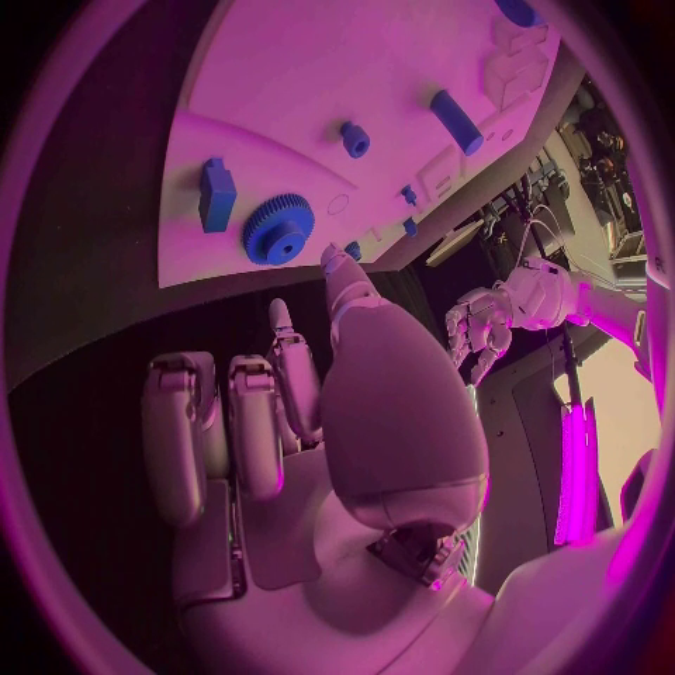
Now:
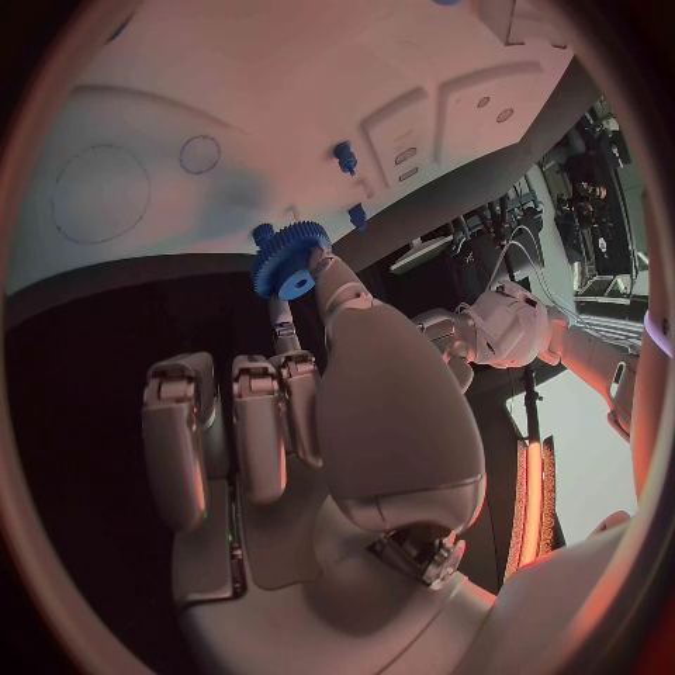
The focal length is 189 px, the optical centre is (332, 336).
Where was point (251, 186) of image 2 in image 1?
[355, 219]
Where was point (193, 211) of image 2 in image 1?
[320, 236]
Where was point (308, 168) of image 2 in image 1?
[386, 203]
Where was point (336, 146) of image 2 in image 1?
[403, 188]
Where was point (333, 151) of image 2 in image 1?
[401, 191]
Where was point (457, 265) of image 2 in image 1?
[491, 246]
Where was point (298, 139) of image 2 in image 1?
[385, 190]
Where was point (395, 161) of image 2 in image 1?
[436, 187]
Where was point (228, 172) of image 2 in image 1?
[347, 212]
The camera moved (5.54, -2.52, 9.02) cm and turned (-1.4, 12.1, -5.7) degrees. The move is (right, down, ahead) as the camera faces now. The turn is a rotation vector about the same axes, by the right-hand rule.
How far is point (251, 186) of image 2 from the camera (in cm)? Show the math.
Match in image 1: (355, 219)
Lens distortion: too large to triangulate
Depth by eye ≈ 11.8 cm
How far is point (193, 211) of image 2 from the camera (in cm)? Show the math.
Match in image 1: (320, 236)
Lens distortion: too large to triangulate
Depth by eye ≈ 10.5 cm
